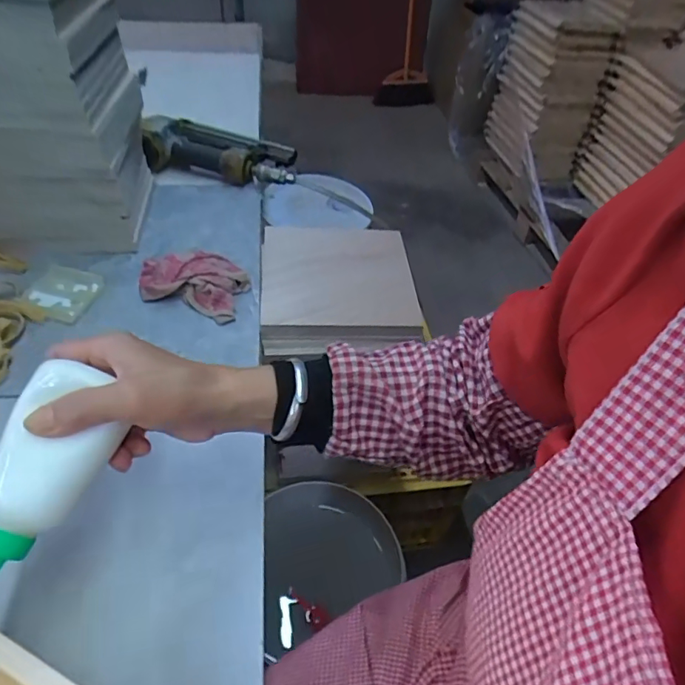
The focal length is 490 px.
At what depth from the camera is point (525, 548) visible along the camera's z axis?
0.21 m

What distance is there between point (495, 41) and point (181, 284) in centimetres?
201.4

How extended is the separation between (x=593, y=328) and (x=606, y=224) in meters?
0.06

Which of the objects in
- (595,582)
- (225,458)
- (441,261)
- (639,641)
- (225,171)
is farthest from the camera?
(441,261)

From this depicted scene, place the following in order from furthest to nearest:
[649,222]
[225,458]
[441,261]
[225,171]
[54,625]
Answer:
[441,261], [225,171], [225,458], [54,625], [649,222]

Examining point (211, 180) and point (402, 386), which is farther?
point (211, 180)

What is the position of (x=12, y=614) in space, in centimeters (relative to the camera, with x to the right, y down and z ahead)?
(-22.1, 18.2, 33.1)

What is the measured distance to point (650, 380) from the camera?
7.14 inches

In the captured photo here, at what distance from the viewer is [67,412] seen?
0.29 meters

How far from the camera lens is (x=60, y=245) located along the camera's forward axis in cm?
62.3

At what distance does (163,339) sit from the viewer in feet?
1.76

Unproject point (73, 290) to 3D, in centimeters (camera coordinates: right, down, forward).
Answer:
(-31.4, -6.1, 57.8)

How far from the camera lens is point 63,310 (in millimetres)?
562

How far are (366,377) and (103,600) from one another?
0.25 metres

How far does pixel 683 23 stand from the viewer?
65.41 inches

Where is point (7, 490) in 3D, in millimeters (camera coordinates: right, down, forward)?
(-194, 86, 285)

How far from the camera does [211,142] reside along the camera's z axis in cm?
83.1

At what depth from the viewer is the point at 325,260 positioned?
0.64 meters

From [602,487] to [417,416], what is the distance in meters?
0.18

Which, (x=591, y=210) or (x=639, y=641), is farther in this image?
(x=591, y=210)

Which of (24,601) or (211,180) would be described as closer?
(24,601)

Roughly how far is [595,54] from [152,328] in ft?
6.04

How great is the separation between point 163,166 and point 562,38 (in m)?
1.51
